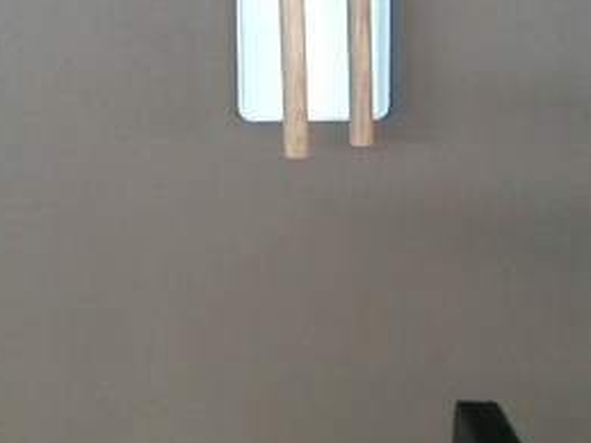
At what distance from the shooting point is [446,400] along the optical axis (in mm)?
692

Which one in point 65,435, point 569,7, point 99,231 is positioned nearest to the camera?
point 569,7

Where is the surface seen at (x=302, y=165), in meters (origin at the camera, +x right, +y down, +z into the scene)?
(0.004, -0.041, 0.641)

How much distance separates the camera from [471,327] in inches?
26.60

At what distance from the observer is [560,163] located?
0.641 metres

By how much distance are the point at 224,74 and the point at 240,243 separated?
125 millimetres

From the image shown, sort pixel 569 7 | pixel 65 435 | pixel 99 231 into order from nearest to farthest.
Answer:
1. pixel 569 7
2. pixel 99 231
3. pixel 65 435

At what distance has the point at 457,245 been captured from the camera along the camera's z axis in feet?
2.159

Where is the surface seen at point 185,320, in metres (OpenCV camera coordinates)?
(-0.083, 0.073, 0.674)

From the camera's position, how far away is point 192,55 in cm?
61.7

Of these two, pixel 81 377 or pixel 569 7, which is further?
pixel 81 377

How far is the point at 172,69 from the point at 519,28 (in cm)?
24.5

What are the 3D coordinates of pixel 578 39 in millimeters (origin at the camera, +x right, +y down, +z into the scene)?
(197, -127, 617)

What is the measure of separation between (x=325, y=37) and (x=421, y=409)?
0.298 meters

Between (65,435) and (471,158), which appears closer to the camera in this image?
(471,158)

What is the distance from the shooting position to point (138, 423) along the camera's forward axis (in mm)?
697

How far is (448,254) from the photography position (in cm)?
66.0

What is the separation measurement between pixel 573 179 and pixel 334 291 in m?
0.191

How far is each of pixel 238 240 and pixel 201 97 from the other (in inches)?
4.32

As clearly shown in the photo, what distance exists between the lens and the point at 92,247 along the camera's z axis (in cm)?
65.7

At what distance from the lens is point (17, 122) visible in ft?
2.067

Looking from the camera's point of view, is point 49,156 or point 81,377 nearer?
point 49,156

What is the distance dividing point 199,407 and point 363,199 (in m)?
0.205
